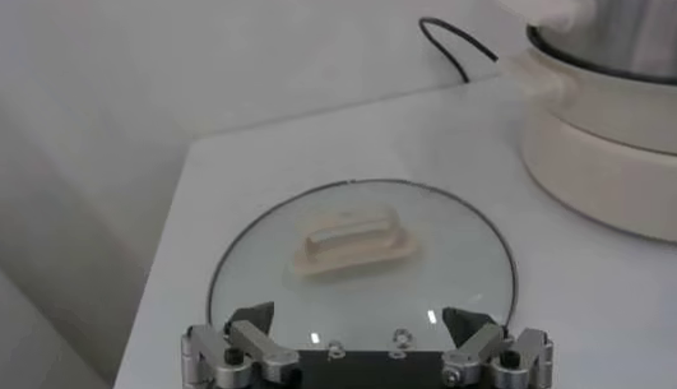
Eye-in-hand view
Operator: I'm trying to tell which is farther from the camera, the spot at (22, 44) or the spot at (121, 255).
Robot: the spot at (121, 255)
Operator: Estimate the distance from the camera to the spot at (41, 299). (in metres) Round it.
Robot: approx. 0.79 m
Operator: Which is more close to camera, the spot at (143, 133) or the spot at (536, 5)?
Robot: the spot at (536, 5)
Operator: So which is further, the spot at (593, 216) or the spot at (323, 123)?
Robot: the spot at (323, 123)
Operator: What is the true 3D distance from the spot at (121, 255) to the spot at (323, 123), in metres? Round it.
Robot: approx. 0.46 m
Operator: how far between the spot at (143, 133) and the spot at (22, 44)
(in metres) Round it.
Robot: approx. 0.18 m
